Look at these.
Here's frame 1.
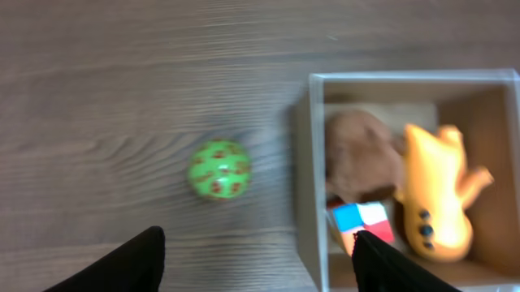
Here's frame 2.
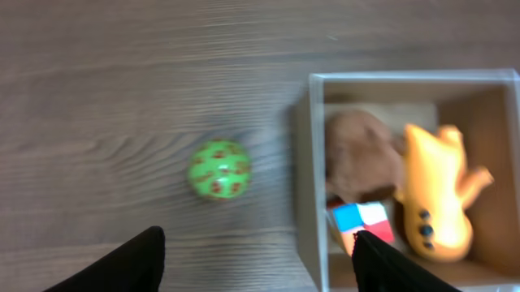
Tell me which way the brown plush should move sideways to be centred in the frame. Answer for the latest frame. left
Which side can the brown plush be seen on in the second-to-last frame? right
